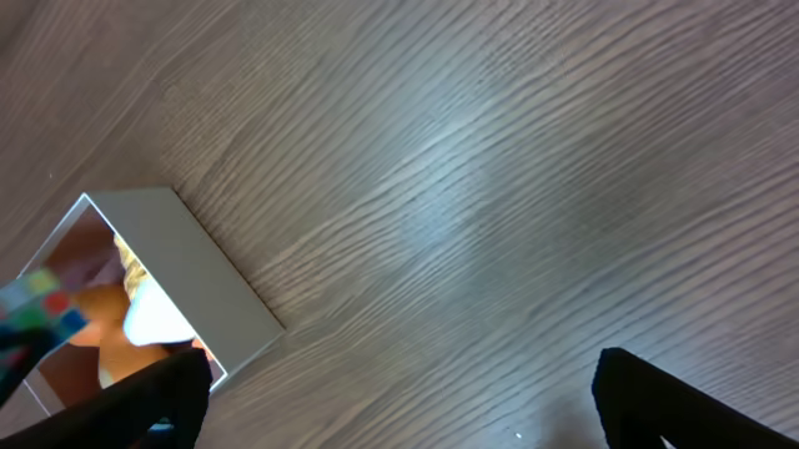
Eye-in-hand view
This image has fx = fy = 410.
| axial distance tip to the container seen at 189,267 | 244 mm |
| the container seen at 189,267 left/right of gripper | Left |
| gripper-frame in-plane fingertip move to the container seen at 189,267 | 190 mm to the left, 118 mm down |
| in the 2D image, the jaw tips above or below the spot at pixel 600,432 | Above |
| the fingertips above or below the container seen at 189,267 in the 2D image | Below |
